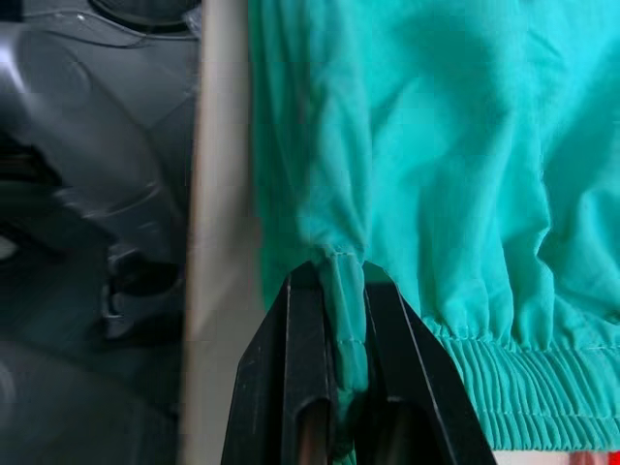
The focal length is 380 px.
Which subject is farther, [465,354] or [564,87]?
[564,87]

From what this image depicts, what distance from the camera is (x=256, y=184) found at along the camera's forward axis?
0.139 metres

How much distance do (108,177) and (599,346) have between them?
405 mm

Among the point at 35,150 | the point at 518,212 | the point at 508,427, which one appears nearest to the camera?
the point at 508,427

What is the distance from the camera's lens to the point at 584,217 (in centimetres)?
13.0

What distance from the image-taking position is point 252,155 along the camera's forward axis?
142 millimetres

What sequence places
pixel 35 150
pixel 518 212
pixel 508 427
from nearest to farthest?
pixel 508 427, pixel 518 212, pixel 35 150

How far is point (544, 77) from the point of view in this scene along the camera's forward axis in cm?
14.1

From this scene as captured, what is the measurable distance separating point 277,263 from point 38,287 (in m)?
0.795

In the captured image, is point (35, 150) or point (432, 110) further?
point (35, 150)

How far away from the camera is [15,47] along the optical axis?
0.275 metres

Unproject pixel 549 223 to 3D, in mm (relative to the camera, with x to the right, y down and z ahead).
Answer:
(80, -2, 127)

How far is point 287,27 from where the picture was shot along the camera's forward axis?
12.4cm

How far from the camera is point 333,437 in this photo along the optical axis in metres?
0.061

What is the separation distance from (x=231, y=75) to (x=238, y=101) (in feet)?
0.058

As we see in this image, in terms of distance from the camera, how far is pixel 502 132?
124mm

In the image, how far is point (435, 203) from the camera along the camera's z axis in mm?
119

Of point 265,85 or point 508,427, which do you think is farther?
point 265,85

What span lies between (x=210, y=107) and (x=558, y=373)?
0.148 metres

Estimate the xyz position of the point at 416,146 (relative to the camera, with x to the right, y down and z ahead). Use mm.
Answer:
(34, -26, 123)

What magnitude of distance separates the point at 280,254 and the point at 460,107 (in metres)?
0.077

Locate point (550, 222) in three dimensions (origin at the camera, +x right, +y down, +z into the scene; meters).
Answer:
(0.084, -0.002, 0.132)

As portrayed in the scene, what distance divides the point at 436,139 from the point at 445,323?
2.31 inches
